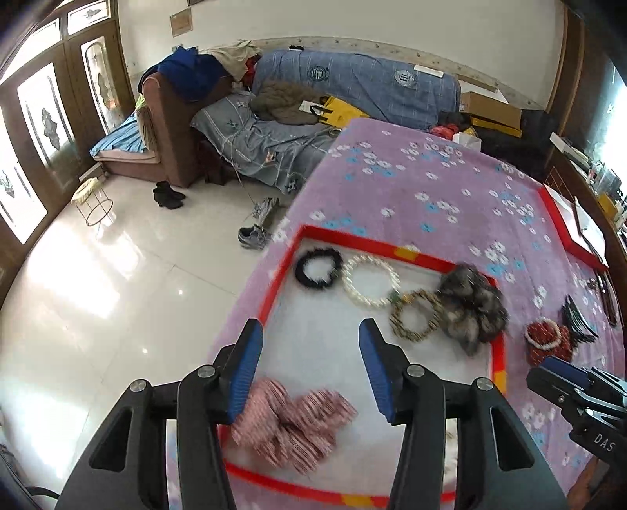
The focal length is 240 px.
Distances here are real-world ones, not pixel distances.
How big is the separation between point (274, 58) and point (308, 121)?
670mm

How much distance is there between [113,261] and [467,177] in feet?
6.181

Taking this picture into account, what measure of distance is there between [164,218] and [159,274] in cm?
48.1

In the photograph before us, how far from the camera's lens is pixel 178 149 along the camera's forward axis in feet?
4.291

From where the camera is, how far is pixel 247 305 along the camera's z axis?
0.822 feet

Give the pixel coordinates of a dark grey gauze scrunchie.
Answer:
(472, 308)

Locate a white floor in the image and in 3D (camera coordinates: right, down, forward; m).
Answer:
(209, 261), at (-0.558, -0.002, 1.225)

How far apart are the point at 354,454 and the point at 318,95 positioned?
5.496 ft

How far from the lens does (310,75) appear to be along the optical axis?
49.61 inches

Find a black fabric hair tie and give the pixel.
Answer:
(318, 268)

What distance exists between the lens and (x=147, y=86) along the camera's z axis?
88.4 cm

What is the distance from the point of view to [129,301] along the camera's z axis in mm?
1067

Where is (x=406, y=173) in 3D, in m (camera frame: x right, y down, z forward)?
(0.179, -0.168, 0.413)

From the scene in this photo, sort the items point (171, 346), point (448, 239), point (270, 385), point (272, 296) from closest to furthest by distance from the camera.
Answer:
point (270, 385) < point (272, 296) < point (448, 239) < point (171, 346)

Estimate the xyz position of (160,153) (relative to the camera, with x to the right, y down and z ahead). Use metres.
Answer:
(-1.073, -0.768, 1.324)

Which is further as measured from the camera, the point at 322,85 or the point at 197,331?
the point at 322,85

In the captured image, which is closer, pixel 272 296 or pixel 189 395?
pixel 189 395

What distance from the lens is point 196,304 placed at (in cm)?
108.1

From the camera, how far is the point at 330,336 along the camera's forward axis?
0.737 ft

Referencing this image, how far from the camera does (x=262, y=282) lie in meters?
0.268
